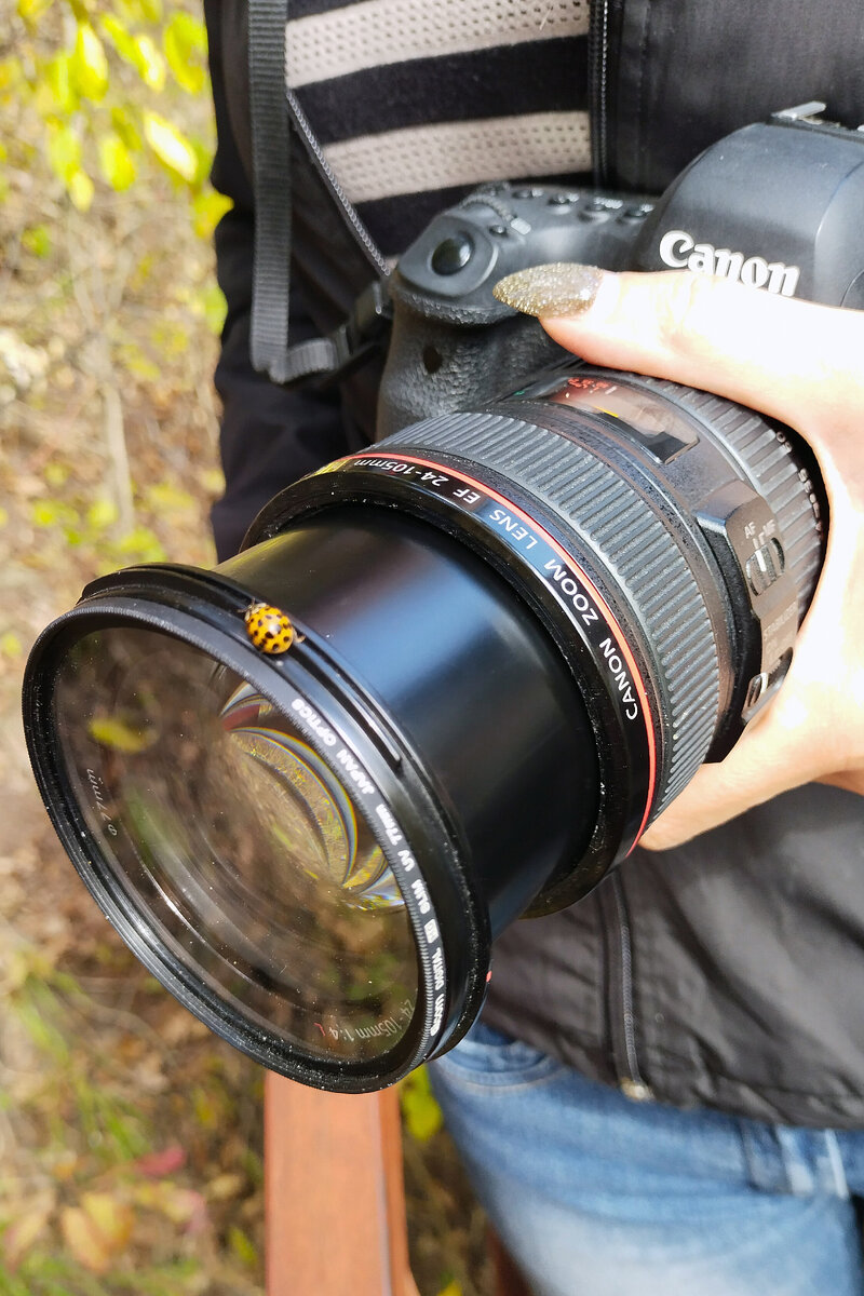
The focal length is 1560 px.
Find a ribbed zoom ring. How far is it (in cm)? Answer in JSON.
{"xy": [616, 557], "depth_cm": 23.8}
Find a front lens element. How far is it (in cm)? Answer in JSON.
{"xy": [238, 844], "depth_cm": 25.1}
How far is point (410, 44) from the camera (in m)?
0.30
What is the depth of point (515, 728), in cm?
22.0
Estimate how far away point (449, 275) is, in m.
0.29
